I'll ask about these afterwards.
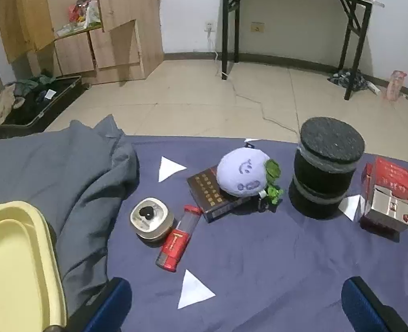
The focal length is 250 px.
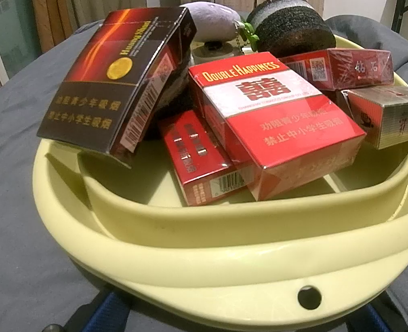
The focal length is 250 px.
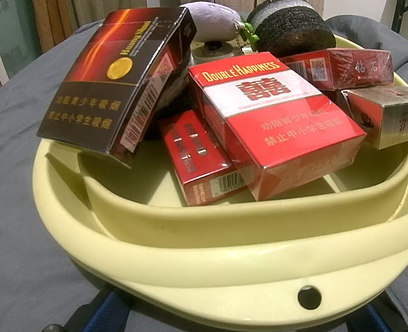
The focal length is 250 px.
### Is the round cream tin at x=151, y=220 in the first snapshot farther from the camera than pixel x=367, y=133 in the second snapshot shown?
yes

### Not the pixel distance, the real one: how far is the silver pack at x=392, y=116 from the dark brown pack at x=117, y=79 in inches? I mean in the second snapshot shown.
5

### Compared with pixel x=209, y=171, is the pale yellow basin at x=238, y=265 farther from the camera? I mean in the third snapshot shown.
no

